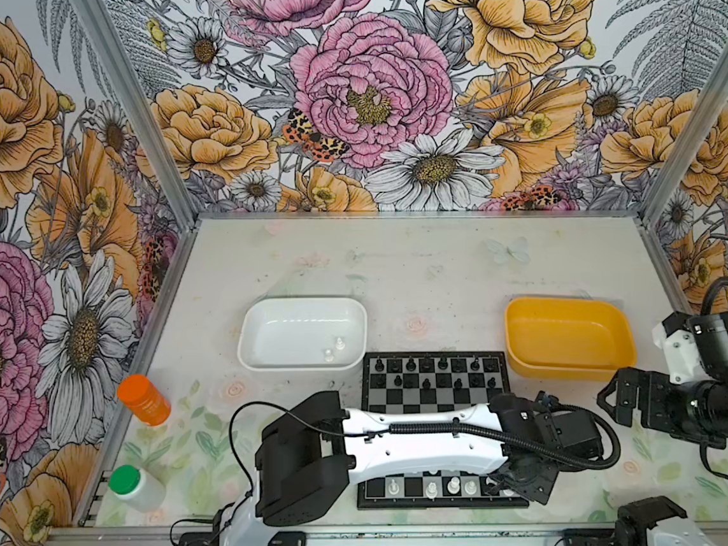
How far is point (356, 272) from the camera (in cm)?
114.0
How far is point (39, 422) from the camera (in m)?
0.758
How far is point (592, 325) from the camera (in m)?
1.014
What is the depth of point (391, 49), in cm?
96.4
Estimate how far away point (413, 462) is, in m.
0.486
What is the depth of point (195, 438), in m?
0.877
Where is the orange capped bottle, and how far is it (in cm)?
(137, 393), 81.8 cm
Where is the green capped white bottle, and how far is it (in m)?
(137, 488), 0.738 m
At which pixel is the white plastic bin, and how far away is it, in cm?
(278, 333), 102.1 cm
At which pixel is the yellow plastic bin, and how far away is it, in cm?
(590, 339), 99.6 cm
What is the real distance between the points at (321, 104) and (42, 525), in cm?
89.9
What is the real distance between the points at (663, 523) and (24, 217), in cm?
101.6
